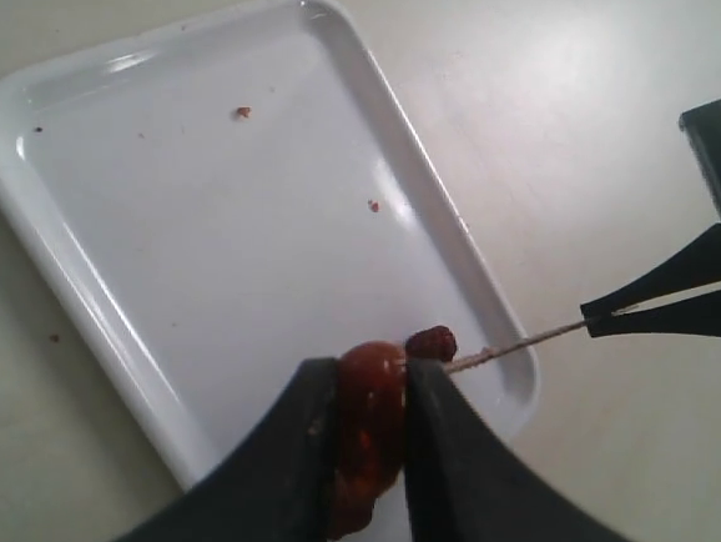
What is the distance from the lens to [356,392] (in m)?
0.11

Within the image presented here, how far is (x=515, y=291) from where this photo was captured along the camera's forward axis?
370mm

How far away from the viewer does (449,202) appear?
0.34 meters

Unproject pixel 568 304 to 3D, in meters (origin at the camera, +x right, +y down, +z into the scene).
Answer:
(0.133, 0.021, 0.395)

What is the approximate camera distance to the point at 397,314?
31.5 centimetres

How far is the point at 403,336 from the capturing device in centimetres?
31.5

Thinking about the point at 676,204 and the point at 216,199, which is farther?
the point at 676,204

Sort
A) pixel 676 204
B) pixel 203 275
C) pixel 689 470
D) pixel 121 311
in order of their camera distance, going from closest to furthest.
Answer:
pixel 121 311 < pixel 203 275 < pixel 689 470 < pixel 676 204

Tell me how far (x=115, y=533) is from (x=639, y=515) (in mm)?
320

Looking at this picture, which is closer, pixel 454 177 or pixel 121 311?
pixel 121 311

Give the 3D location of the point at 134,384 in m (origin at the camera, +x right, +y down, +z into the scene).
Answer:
(-0.085, 0.042, 0.236)

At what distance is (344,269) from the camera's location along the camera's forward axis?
0.30m

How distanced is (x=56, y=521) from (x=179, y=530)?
0.606 feet

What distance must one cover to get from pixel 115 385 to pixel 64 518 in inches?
1.82

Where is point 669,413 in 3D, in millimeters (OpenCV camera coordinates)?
(216, 100, 436)

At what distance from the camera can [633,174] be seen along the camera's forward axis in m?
0.47

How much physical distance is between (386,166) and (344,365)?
225 millimetres

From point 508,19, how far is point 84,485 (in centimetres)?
36.6

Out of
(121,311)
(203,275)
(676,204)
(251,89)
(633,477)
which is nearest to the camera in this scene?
(121,311)

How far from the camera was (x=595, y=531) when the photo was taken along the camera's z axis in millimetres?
67

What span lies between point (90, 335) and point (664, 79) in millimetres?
498

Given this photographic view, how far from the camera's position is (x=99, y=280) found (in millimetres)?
236
